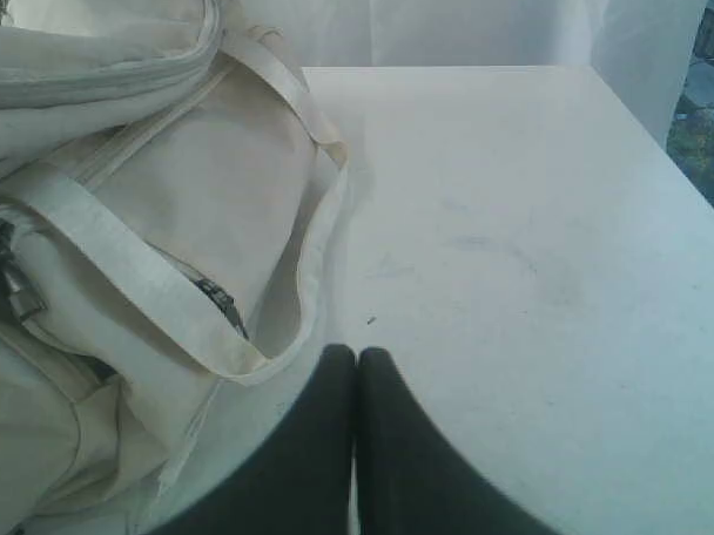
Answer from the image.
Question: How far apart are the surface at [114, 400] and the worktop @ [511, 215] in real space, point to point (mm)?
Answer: 315

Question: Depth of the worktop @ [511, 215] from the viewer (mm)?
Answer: 451

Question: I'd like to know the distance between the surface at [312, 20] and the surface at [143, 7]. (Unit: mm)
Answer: 399

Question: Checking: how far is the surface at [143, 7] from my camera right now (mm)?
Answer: 365

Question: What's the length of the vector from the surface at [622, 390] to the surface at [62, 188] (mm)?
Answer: 294

